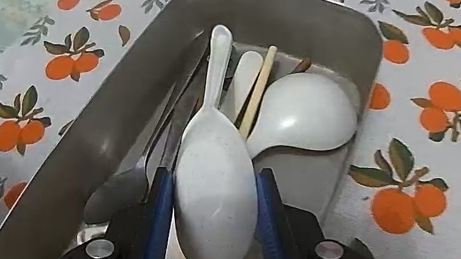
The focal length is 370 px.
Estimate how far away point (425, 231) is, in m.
0.159
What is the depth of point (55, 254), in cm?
17.0
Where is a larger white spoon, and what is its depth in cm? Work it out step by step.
Pixel: (308, 115)
Edges: (299, 73), (305, 150)
Apparent size = √((305 - 299)² + (150 - 73)²) = 77 px
Physical size ≈ 4.3 cm
Distance from the camera = focal length × physical size / apparent size = 370 × 4.3 / 77 = 20.7 cm
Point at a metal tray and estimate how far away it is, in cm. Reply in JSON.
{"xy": [109, 118], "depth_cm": 18.8}
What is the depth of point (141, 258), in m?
0.075
